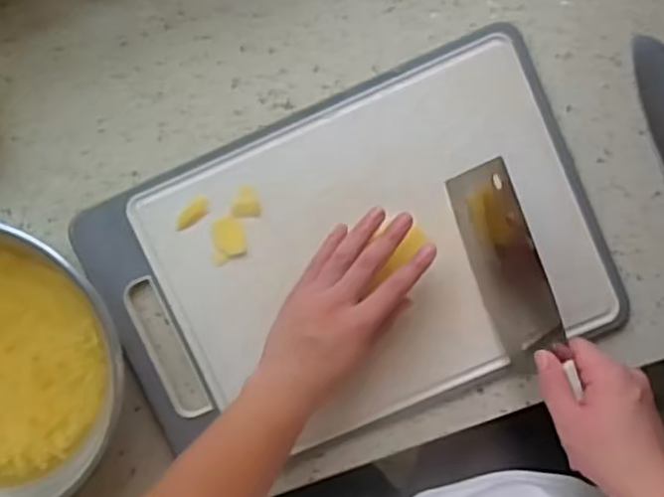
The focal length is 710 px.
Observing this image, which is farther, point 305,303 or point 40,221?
point 40,221

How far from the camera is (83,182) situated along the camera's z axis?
2.099ft

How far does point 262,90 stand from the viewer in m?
0.625

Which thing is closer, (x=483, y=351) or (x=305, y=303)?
(x=305, y=303)

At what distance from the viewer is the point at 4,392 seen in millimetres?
603

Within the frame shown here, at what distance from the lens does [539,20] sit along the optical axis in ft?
2.012

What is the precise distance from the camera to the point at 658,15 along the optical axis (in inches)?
24.03

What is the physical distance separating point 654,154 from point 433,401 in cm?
29.4

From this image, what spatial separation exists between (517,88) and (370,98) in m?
0.125

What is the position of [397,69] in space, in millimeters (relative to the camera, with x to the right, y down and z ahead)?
(57, -156, 615)

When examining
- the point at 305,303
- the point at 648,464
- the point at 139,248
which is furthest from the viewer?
the point at 139,248

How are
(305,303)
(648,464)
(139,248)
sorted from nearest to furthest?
(648,464), (305,303), (139,248)

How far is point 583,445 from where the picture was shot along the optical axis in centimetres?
52.4

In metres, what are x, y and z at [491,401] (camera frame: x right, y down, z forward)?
(0.146, 0.139, 0.647)

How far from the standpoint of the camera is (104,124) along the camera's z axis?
2.080 ft

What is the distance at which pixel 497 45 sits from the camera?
0.600m

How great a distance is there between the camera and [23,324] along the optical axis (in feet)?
1.986

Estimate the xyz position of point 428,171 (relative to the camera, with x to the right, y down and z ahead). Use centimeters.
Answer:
(8.5, -6.7, 61.9)

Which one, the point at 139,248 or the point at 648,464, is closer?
the point at 648,464

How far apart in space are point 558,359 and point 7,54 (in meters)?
0.538

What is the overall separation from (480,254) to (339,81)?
0.640 feet

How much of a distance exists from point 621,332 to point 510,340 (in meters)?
0.110

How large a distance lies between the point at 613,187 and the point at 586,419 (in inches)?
8.53
